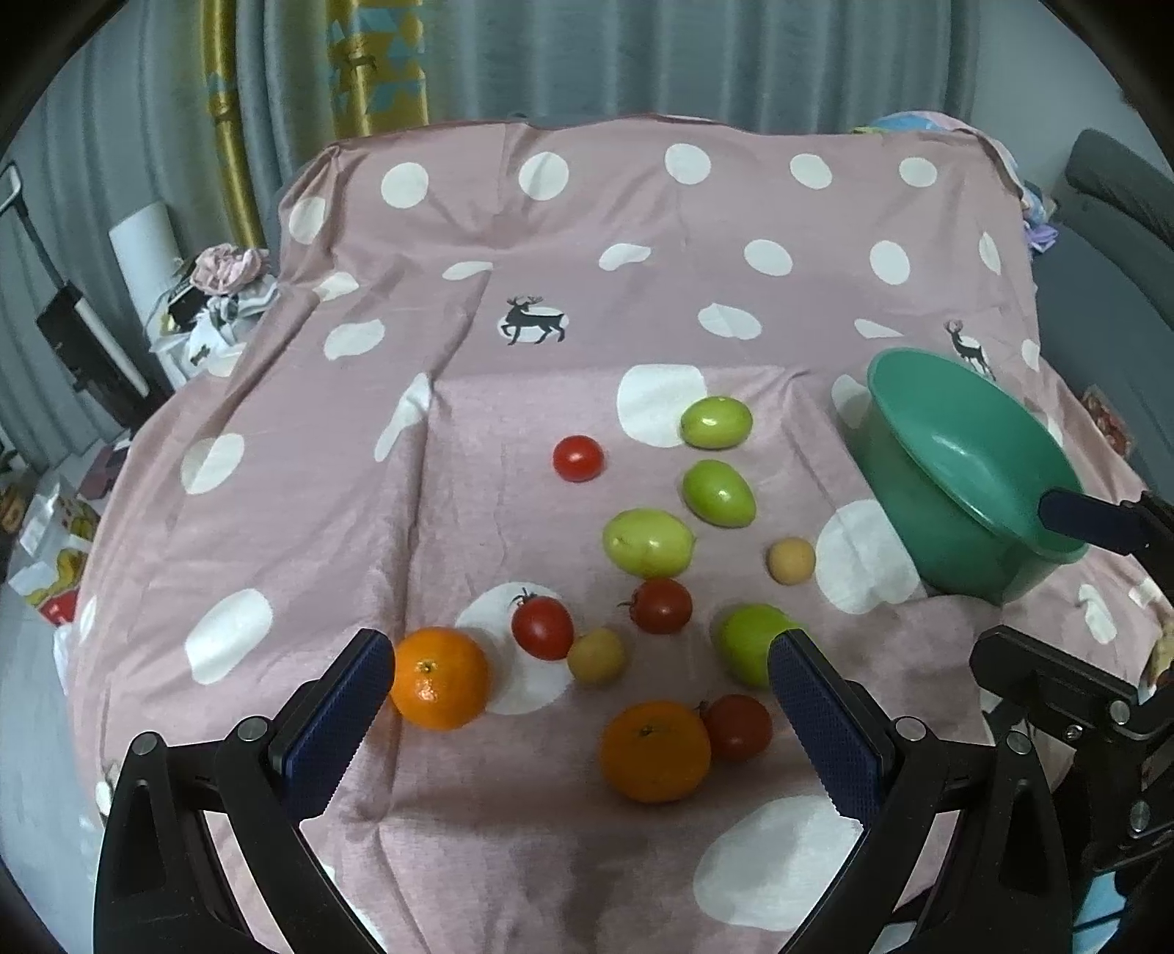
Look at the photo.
Is the tomato located at column 577, row 455's width under 2 cm? Format: JSON Answer: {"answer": false}
How far from the camera would you say the green bowl is (cm)? Format: JSON Answer: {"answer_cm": 29}
Is the yellowish fruit located at column 596, row 657's width under 1.1 cm? Format: JSON Answer: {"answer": false}
The green fruit located at column 650, row 544 or the tomato located at column 577, row 455: which one is nearer the camera? Format: JSON Answer: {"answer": "green fruit"}
